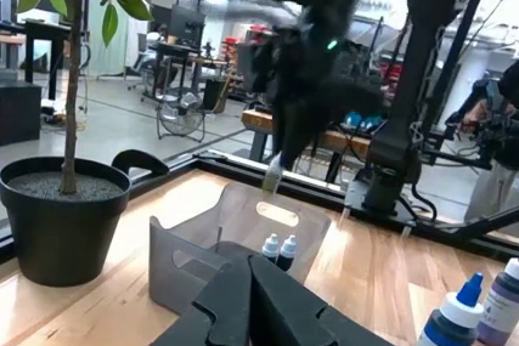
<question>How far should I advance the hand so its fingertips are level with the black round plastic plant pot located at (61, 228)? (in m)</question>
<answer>0.218 metres</answer>
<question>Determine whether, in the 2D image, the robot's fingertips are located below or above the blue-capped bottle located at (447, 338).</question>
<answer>Above</answer>
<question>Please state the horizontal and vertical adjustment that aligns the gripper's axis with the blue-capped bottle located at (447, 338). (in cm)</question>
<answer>17.0 centimetres to the right, 14.4 centimetres down</answer>
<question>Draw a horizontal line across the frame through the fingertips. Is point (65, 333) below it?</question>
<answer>Yep</answer>
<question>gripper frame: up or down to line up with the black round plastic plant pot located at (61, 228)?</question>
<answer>Down</answer>
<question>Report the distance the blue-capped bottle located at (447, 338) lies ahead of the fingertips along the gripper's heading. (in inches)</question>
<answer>6.2 inches</answer>
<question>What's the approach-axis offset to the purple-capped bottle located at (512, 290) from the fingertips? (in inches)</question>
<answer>10.1 inches</answer>
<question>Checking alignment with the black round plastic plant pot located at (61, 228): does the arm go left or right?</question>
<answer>Left</answer>
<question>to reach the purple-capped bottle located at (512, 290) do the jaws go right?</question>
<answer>Yep</answer>
